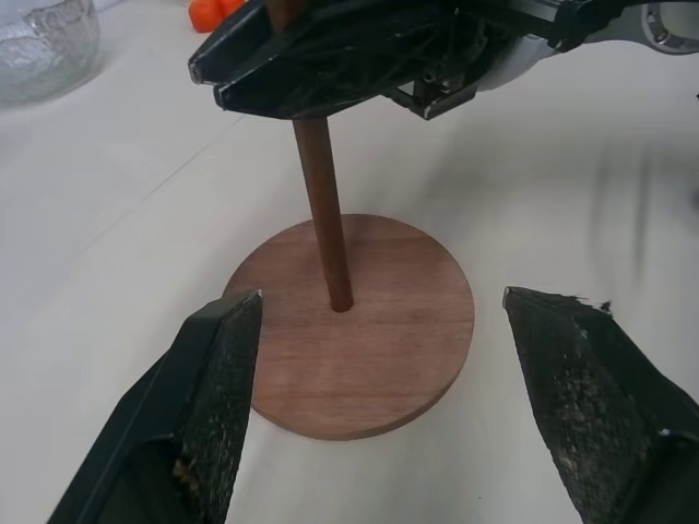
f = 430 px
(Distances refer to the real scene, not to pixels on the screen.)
| distance between pixel column 405, row 242 and pixel column 374, row 491 | 13.9 centimeters |
| sensor-to-pixel column 405, row 242 distance | 26.5 centimeters |
| depth excess of pixel column 465, row 326 over pixel column 374, row 491 | 3.5 centimeters |
| pixel column 216, row 397 depth from viewpoint | 6.9 centimeters |
| pixel column 678, row 223 distance to camera | 26.2 centimeters |
| depth of pixel column 13, row 334 | 27.3 centimeters |
| spatial distance pixel column 465, row 326 to pixel column 609, row 263 | 10.1 centimeters |
